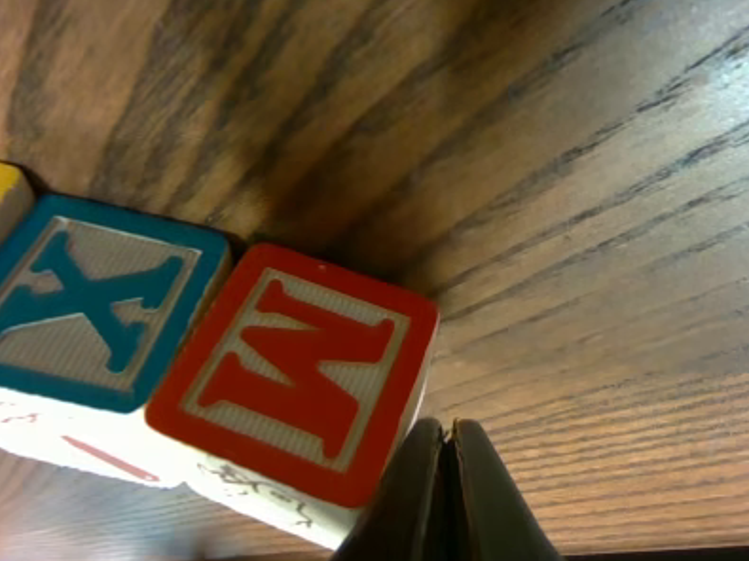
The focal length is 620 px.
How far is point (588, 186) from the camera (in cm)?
7.4
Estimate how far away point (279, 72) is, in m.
0.07
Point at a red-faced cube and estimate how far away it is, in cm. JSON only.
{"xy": [289, 393], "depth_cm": 8.0}
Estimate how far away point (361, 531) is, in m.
0.06
